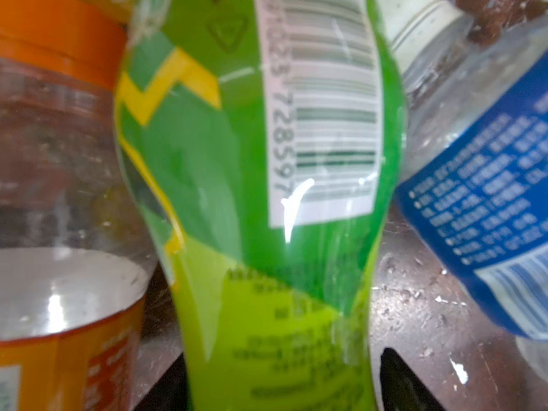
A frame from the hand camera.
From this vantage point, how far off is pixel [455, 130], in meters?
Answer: ~0.058 meters
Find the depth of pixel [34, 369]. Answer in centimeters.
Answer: ~6.4 centimeters
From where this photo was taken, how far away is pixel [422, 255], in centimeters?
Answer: ~11.2 centimeters
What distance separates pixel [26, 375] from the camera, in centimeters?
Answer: ~6.4 centimeters
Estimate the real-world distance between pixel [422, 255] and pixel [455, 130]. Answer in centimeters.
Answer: ~6.7 centimeters
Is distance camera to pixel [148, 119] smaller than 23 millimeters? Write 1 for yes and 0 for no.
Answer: 0
